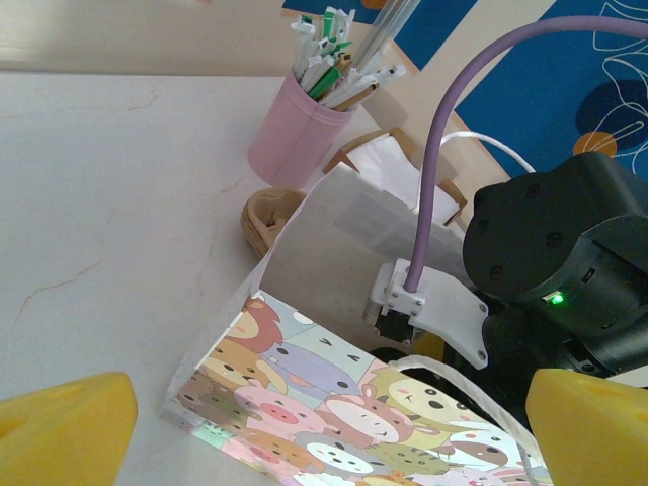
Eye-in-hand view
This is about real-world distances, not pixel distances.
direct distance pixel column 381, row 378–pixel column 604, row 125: 67 centimetres.
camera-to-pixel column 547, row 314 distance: 17 centimetres.
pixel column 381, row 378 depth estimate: 19 centimetres.
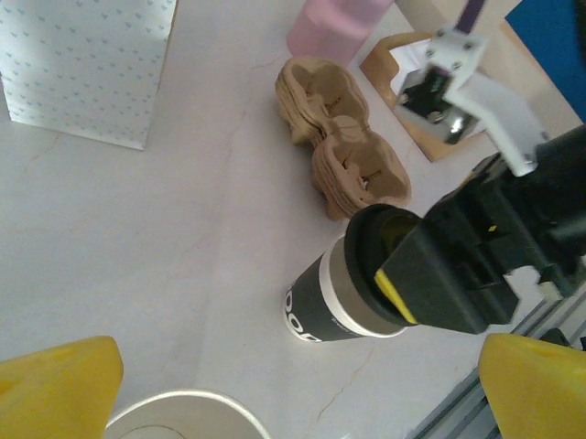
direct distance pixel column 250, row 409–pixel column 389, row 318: 15 centimetres.
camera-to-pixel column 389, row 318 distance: 23 centimetres.
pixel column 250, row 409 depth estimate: 30 centimetres.
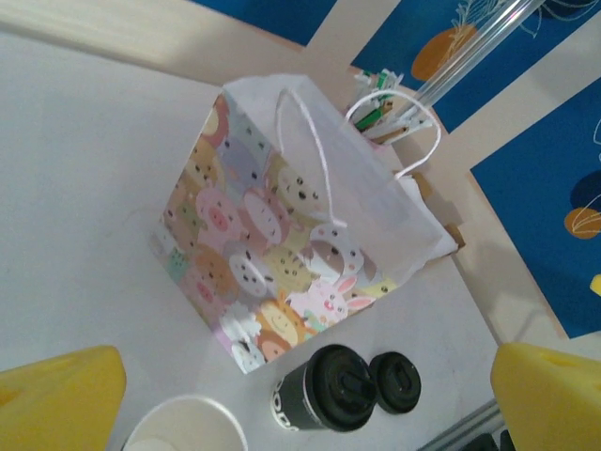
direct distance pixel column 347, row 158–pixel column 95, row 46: 50 centimetres.
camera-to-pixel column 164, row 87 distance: 64 centimetres.
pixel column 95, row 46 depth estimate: 60 centimetres.
